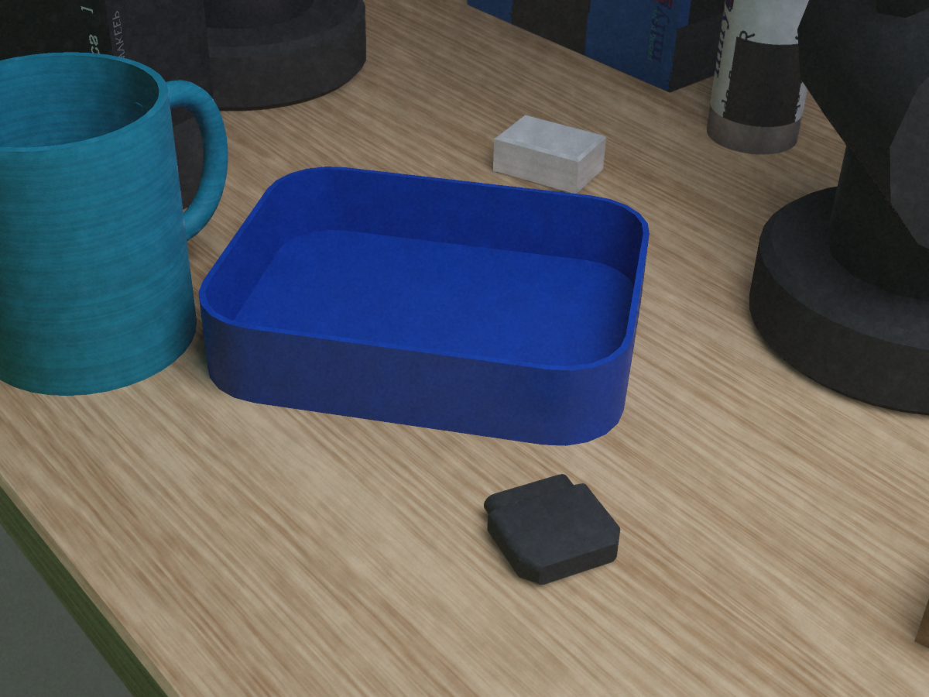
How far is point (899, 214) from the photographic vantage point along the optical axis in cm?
41.0

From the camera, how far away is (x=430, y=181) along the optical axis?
525 mm

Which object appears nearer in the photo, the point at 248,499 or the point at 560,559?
the point at 560,559

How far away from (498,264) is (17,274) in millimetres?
196

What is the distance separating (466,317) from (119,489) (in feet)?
0.499

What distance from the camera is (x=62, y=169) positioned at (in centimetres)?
40.3

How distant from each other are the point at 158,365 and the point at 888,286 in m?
0.269

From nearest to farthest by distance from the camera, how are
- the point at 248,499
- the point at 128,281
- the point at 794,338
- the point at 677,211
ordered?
the point at 248,499, the point at 128,281, the point at 794,338, the point at 677,211

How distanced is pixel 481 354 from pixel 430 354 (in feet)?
0.177

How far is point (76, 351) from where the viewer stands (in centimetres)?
44.2

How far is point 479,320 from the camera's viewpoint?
493 mm

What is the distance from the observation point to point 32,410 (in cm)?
44.6

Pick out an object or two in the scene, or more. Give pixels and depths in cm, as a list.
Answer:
- tray (430, 296): 50.6 cm
- mug (97, 221): 41.8 cm

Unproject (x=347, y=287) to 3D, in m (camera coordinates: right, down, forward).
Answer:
(-0.048, -0.025, 0.510)

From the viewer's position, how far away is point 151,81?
17.65 inches

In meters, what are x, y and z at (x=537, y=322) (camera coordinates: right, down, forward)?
(0.029, -0.010, 0.492)

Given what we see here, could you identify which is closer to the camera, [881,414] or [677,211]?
[881,414]

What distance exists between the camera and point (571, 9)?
71.4 cm
